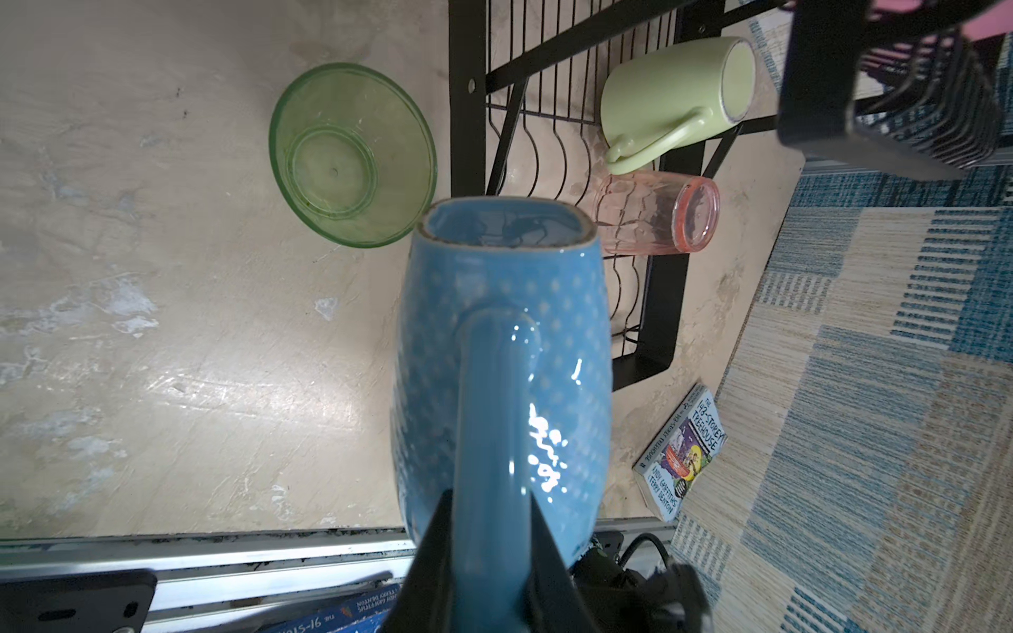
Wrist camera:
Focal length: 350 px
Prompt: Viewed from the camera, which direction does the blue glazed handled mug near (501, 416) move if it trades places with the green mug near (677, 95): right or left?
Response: right

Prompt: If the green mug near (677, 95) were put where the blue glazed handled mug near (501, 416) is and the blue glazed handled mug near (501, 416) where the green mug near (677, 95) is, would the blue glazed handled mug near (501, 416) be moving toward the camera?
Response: no

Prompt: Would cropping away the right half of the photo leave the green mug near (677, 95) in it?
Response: no

